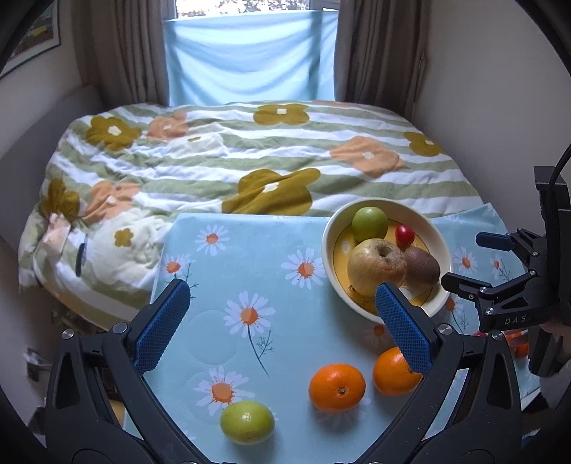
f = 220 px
Distance between the surface at x=134, y=278 and the daisy-print desk at x=249, y=256 please
Give it in centimeters. Roughly is fine. Don't use digits. -> Forty centimetres.
Please compare the surface at x=112, y=254 and the daisy-print desk at x=249, y=256 and say which is nearer to the camera. -> The daisy-print desk at x=249, y=256.
distance camera the surface at x=265, y=36
Give it in centimeters. Roughly is fine. Don't use digits. -> One hundred one centimetres.
Quick one: depth of the surface at x=165, y=82 in centimeters? Roughly is fine. Don't use digits. -> One hundred nine centimetres.
I need the actual distance from the surface at x=271, y=364 to the surface at x=165, y=82, not the on-screen one. Give it in centimeters. Roughly is fine. Don't use digits. -> One hundred fifty-eight centimetres.
The surface at x=271, y=364 — depth in centimeters? Roughly is fine. Don't use digits. -> Twenty-one centimetres.
